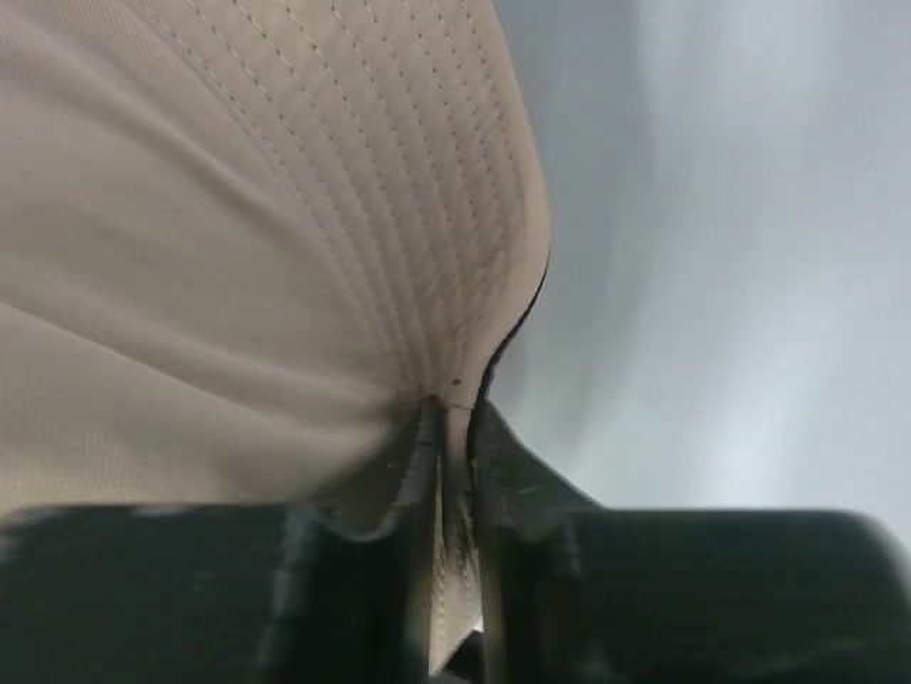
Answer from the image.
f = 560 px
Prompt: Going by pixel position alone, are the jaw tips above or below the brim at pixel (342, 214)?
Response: below

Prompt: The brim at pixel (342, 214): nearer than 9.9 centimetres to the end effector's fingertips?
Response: yes

